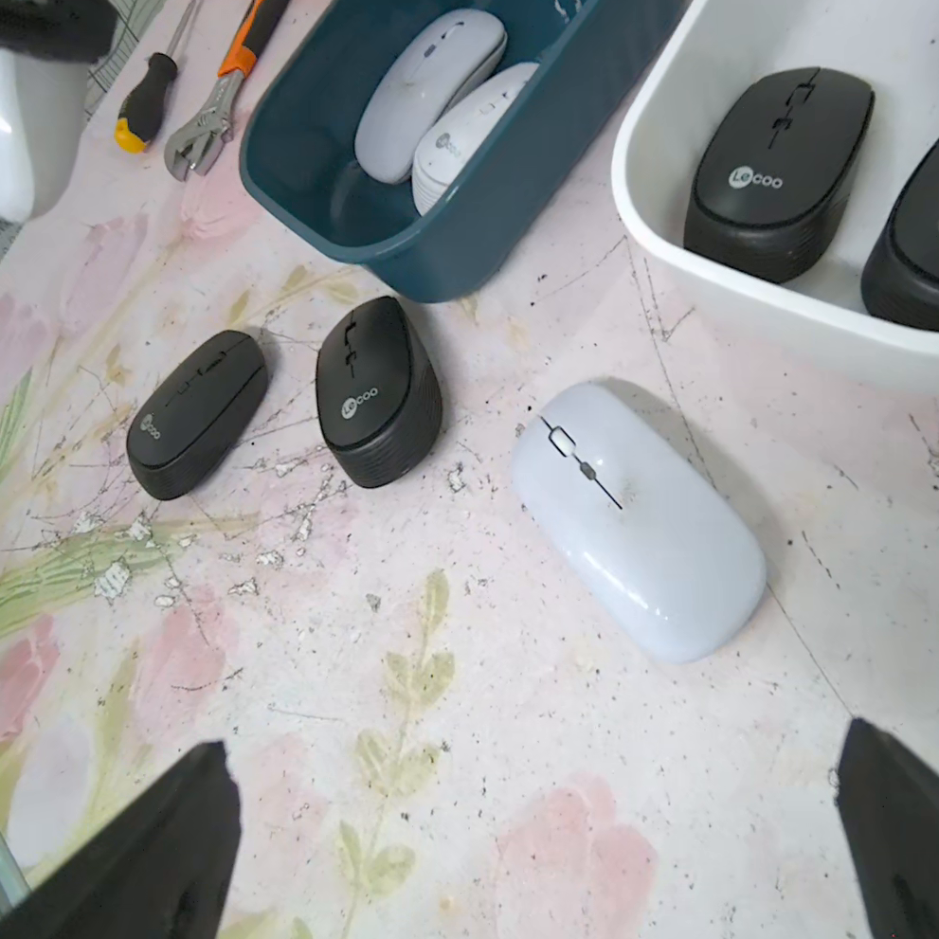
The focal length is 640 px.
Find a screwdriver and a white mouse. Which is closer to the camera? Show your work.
Screwdriver: pixel (140, 116), depth ≈ 50.4 cm
White mouse: pixel (646, 530), depth ≈ 22.6 cm
Depths: 22.6 < 50.4
Answer: white mouse
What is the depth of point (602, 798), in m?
0.228
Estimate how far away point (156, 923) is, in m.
0.079
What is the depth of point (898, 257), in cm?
21.8
